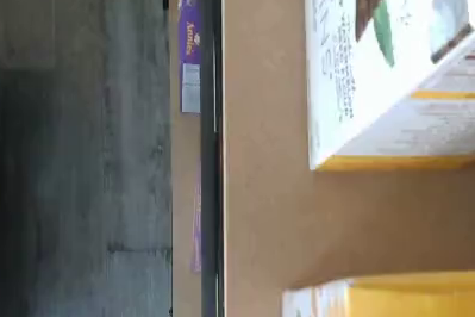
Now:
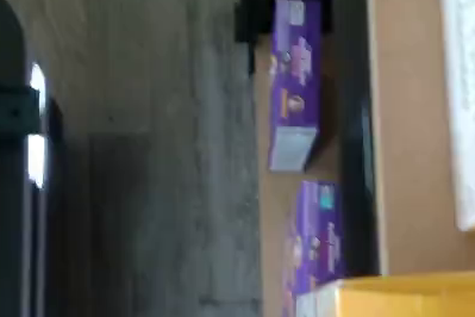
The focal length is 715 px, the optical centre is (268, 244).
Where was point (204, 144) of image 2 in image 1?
[114, 82]
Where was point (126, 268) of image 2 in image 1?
[29, 212]
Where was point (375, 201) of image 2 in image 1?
[223, 135]
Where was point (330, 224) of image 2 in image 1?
hidden
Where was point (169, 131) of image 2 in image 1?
[76, 67]
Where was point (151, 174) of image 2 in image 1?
[56, 112]
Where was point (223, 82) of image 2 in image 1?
[135, 16]
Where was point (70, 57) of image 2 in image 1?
out of view
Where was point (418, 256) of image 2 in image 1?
[264, 197]
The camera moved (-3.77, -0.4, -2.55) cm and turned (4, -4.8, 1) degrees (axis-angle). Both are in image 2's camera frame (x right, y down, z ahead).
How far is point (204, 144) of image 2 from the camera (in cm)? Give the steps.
Match in image 1: (114, 82)
Lens distortion: small
Corrected for the turn = (114, 82) rotated by (-4, 4.8, -1) degrees = (175, 138)
Parallax in x = 175 − 204 = -29 px
Pixels from centre = 175 − 268 = -93 px
Depth = (focal length × move right − pixels from centre × move ahead) / parallax = (715 × (-3.77) − (-93) × (-2.55)) / (-29) = (-2695.55 − 237.15) / (-29) = -2932.7 / (-29) = 101.1 cm
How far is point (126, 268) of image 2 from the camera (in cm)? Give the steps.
Match in image 1: (29, 212)
Lens distortion: small
Corrected for the turn = (29, 212) rotated by (-4, 4.8, -1) degrees = (94, 266)
Parallax in x = 94 − 126 = -32 px
Pixels from centre = 94 − 268 = -174 px
Depth = (focal length × move right − pixels from centre × move ahead) / parallax = (715 × (-3.77) − (-174) × (-2.55)) / (-32) = (-2695.55 − 443.7) / (-32) = -3139.25 / (-32) = 98.1 cm
